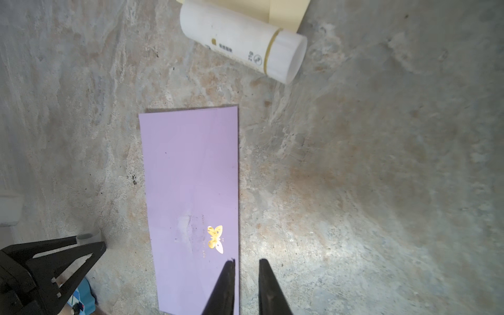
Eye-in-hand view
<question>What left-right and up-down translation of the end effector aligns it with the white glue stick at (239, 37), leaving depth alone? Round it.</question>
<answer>left by 0 centimeters, then up by 11 centimeters</answer>
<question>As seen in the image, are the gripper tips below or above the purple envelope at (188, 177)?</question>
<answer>below</answer>
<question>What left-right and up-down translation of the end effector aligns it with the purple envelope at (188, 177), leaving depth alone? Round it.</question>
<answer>left by 5 centimeters, then up by 0 centimeters</answer>
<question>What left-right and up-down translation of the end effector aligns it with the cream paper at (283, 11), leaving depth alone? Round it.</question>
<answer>right by 3 centimeters, then up by 12 centimeters</answer>
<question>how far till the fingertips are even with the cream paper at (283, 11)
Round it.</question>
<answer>approximately 9 centimeters</answer>
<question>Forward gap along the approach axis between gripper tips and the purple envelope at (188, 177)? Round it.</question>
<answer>approximately 9 centimeters</answer>
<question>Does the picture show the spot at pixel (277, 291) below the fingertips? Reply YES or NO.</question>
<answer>YES</answer>
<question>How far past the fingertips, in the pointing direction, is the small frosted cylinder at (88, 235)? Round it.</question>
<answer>approximately 15 centimeters</answer>
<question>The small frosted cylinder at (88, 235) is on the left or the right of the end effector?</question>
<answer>left</answer>
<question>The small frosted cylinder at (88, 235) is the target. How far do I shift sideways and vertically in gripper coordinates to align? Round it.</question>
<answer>left by 24 centimeters, then down by 12 centimeters</answer>
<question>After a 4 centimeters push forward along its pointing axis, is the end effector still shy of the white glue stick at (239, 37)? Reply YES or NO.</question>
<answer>YES</answer>
